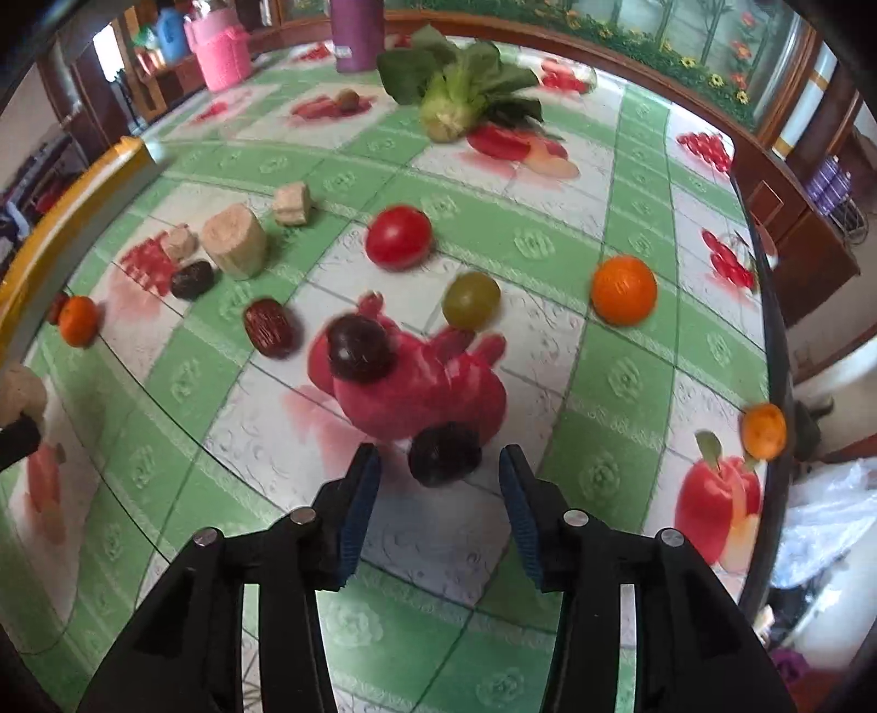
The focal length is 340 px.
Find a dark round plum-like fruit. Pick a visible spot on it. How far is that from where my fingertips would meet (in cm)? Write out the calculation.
Where the fingertips would meet: pixel (438, 459), depth: about 12.9 cm
Dark round plum-like fruit: pixel (445, 454), depth: about 11.0 cm
Ahead = object depth - fingertip depth = 11.0 - 12.9 = -1.9 cm
Right of the fingertips: about 0.2 cm
Down from the fingertips: about -0.7 cm
Straight-line distance = sqrt(ahead^2 + right^2 + down^2) = sqrt((-1.9)^2 + 0.2^2 + (-0.7)^2) = 2.0 cm
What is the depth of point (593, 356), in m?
0.15
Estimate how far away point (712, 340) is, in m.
0.15
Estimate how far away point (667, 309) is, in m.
0.16
